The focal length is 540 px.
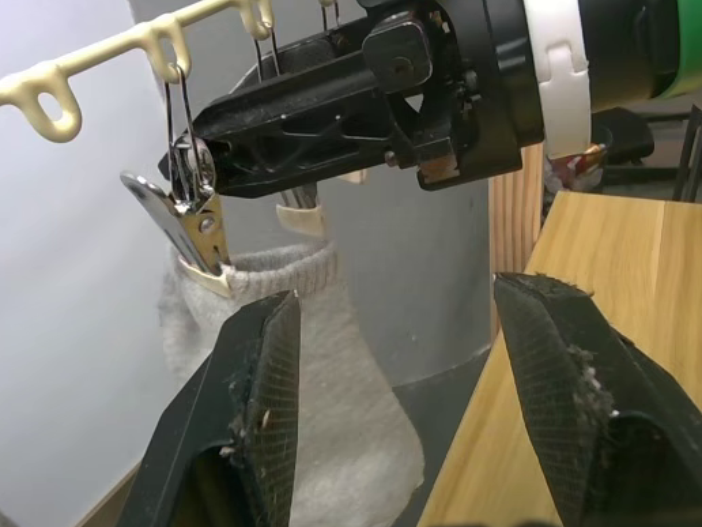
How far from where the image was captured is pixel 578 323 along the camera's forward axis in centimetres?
7.6

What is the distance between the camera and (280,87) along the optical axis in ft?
0.433

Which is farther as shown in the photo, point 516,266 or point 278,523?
point 516,266

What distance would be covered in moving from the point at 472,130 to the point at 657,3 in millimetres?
44

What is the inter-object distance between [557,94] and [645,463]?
85 mm

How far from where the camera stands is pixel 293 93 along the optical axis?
13.1 centimetres

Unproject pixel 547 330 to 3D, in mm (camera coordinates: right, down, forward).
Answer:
(29, 10, 78)

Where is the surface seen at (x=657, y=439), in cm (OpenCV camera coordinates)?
(3.6, 2.1, 6.1)

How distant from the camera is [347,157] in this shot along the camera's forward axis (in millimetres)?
134

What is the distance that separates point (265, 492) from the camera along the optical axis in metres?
0.068

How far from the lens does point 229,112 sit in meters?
0.136

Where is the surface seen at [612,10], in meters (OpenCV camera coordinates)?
(0.054, -0.052, 0.110)

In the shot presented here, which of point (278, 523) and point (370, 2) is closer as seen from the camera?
point (278, 523)

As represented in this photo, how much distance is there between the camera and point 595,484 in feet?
0.216

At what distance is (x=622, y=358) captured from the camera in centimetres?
6.9

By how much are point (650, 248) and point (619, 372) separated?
42.7 centimetres

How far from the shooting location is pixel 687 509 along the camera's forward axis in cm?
5.9

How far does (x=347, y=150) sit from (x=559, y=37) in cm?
5.4

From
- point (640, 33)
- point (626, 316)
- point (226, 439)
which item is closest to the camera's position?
point (226, 439)

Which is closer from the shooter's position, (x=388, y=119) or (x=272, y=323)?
(x=272, y=323)

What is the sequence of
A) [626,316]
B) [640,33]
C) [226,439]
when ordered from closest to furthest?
[226,439] → [640,33] → [626,316]

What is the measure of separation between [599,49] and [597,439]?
8.7 centimetres

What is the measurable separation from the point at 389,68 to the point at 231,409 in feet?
0.264
